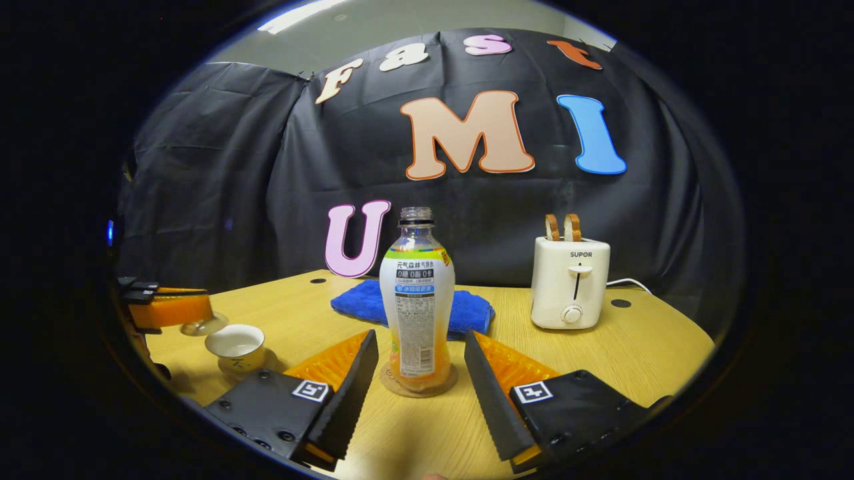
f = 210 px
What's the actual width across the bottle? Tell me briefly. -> 56 millimeters or so.
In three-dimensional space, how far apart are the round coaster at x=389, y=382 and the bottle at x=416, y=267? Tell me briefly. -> Roughly 179 millimeters in a straight line.
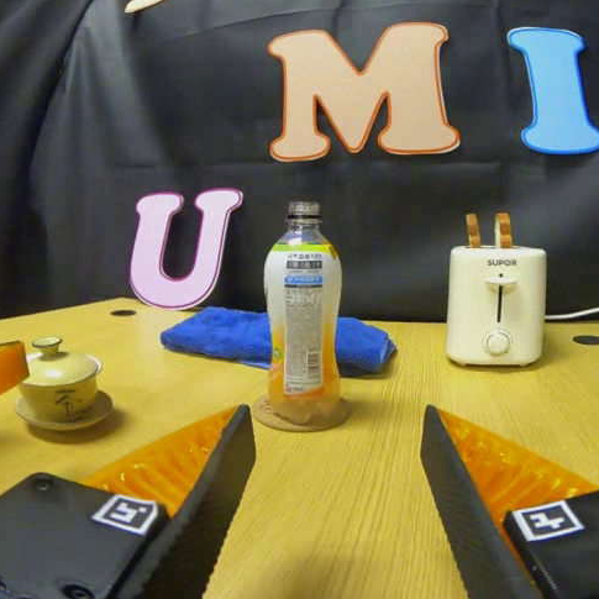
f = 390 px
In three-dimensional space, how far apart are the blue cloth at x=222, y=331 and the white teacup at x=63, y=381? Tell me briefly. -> Roughly 320 millimeters in a straight line.
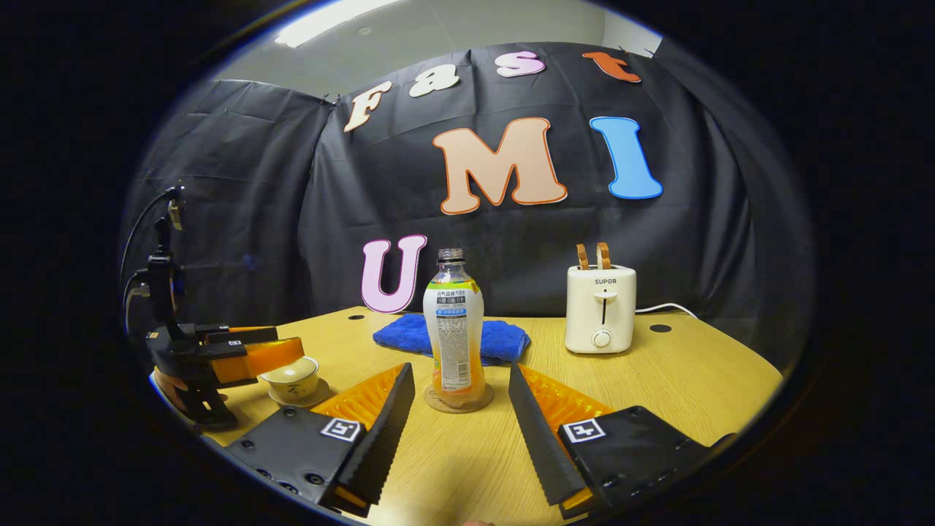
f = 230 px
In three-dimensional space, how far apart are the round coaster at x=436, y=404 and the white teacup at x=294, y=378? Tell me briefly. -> Roughly 188 millimeters in a straight line.
